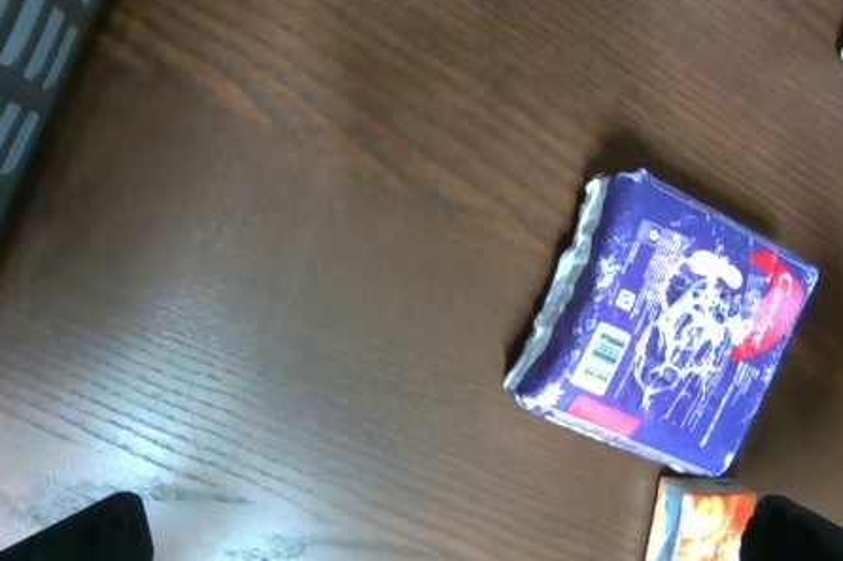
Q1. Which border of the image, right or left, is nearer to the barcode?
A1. right

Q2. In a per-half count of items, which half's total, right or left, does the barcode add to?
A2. right

